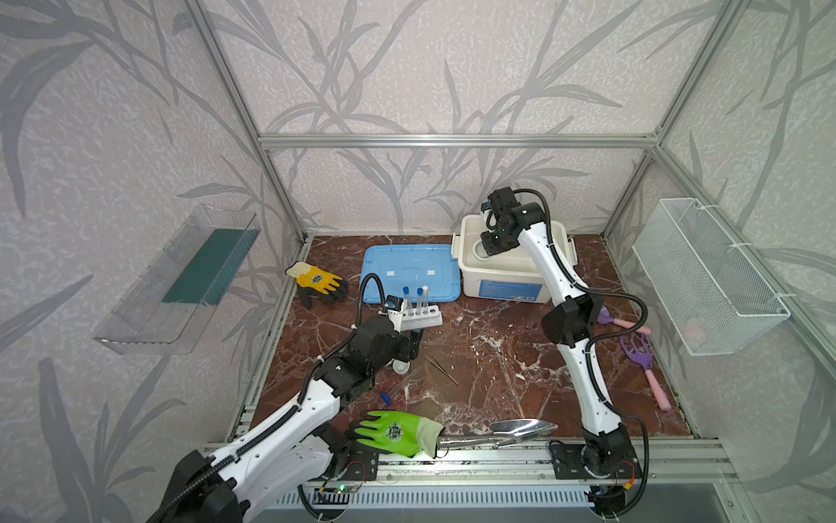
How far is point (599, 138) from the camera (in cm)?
97.9
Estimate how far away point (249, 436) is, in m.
0.456
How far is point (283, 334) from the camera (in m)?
0.983
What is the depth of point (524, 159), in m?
1.054
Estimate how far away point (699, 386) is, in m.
0.852
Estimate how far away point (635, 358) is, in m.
0.927
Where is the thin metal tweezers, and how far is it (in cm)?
(438, 365), 90.3 cm
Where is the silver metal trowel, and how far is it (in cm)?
(503, 433), 80.0 cm
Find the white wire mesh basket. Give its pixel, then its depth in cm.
(712, 294), 65.2 cm
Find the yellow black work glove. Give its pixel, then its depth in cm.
(313, 283), 106.5 cm
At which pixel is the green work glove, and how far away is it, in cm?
(409, 435), 78.6 cm
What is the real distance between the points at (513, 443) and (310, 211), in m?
1.012
